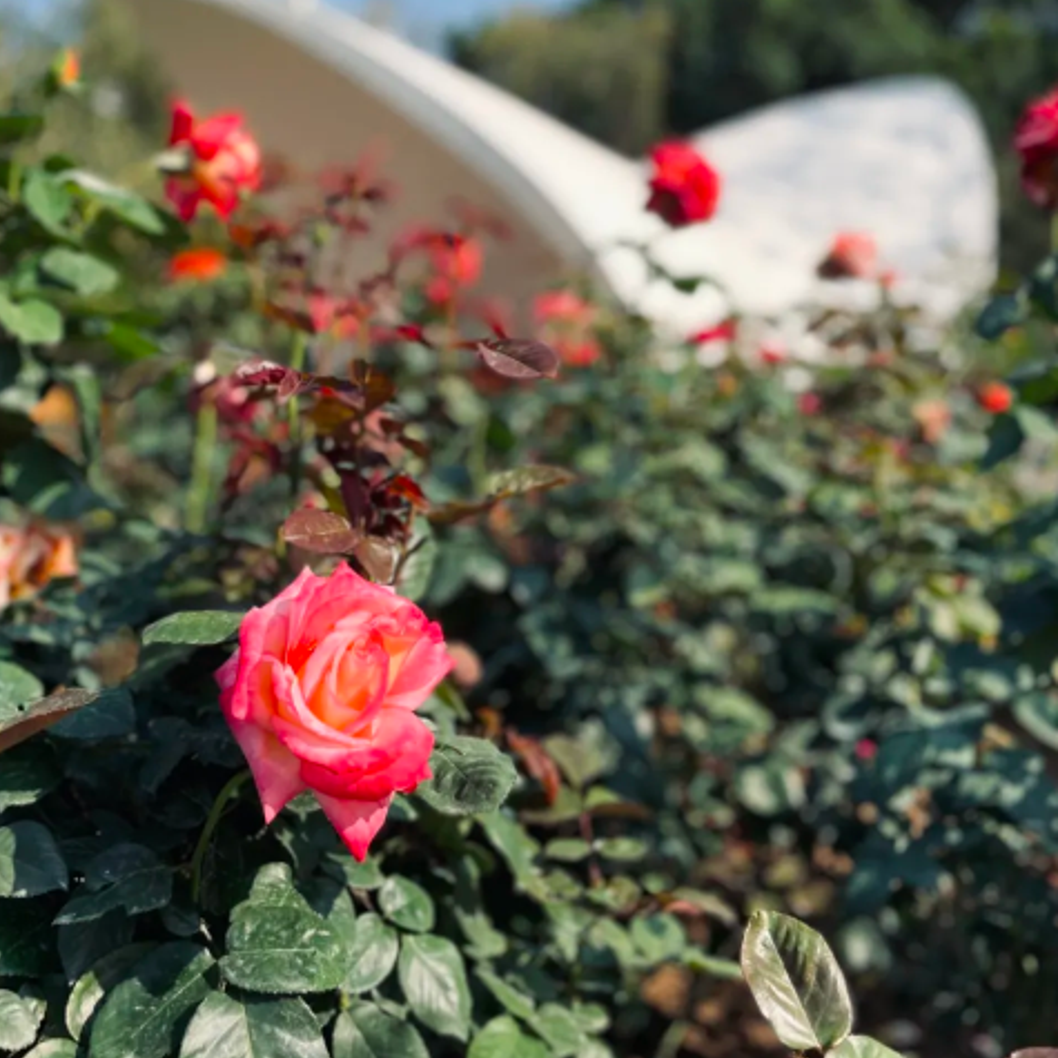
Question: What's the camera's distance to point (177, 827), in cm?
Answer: 72.2 centimetres

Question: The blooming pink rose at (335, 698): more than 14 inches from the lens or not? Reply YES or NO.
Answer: YES

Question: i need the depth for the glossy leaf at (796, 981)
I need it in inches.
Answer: 26.1 inches

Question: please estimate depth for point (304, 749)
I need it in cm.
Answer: 63.2 centimetres

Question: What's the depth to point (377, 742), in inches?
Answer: 25.1 inches

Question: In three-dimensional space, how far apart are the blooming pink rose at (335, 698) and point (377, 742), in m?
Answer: 0.020 metres

